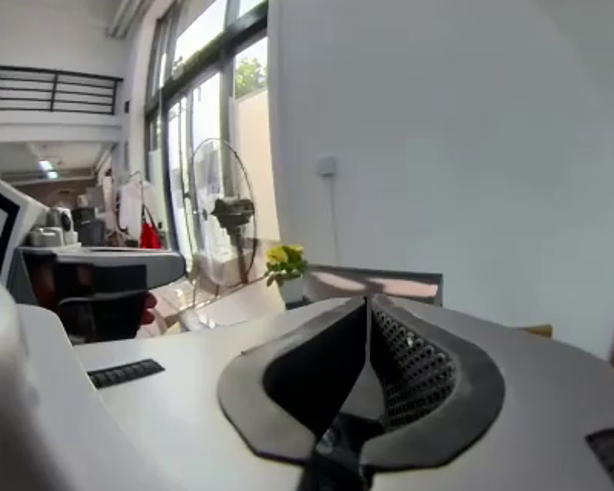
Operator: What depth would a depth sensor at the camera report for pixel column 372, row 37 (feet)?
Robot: 2.5
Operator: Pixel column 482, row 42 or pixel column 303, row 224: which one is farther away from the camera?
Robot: pixel column 303, row 224
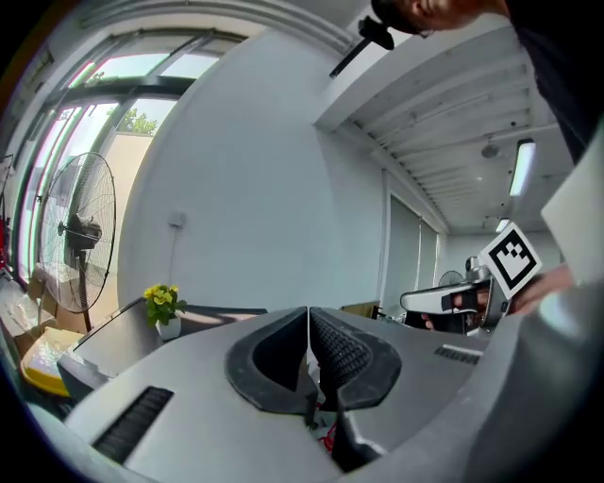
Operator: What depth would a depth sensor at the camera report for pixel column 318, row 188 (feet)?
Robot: 3.9
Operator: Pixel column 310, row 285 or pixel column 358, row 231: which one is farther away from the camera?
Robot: pixel column 358, row 231
